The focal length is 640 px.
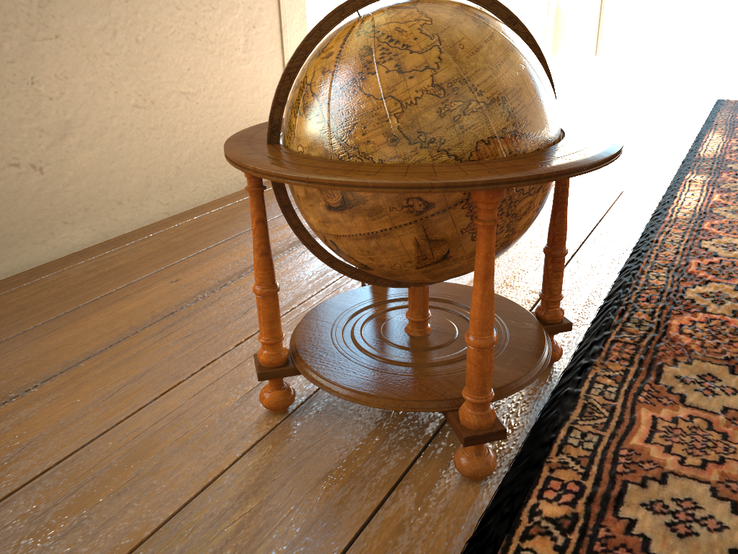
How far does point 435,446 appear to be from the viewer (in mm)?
2166

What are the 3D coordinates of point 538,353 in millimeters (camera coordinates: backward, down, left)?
(-2240, 224, -595)

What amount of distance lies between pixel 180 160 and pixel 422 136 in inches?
132

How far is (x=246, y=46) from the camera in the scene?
501 cm

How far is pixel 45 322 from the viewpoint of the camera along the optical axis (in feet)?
10.3

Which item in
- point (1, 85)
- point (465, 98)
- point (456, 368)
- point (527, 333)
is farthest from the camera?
point (1, 85)

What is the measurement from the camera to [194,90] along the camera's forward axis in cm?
463

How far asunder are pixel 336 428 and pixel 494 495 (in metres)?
0.62

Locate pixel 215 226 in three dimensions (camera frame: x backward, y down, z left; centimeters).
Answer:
(-440, -43, 105)

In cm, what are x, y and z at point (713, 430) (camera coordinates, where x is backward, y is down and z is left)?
(-216, 48, -117)

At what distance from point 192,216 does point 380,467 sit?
3092 millimetres

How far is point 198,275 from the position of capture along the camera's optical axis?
3605mm

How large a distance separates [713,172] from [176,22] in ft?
14.2

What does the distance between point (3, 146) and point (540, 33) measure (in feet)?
33.1

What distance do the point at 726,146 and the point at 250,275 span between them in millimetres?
4932

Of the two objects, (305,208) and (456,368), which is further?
(456,368)

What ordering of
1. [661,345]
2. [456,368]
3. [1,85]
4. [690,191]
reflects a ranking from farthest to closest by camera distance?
[690,191] → [1,85] → [661,345] → [456,368]

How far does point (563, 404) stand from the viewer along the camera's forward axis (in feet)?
7.64

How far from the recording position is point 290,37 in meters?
5.56

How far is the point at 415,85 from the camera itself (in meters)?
1.70

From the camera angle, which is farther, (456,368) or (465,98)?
(456,368)

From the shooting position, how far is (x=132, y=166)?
4.28 m

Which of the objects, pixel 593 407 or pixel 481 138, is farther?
pixel 593 407
